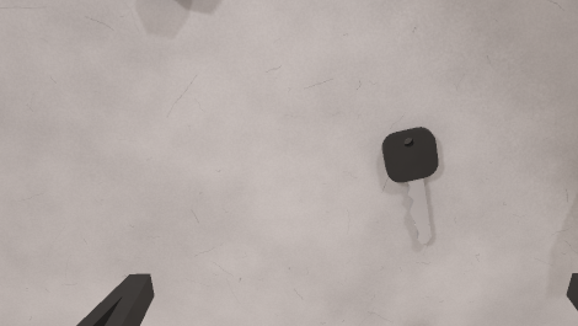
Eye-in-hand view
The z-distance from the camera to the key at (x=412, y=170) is 0.188m.
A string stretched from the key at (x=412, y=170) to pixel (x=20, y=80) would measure 0.156m.
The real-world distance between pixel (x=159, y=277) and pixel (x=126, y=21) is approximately 0.114m.
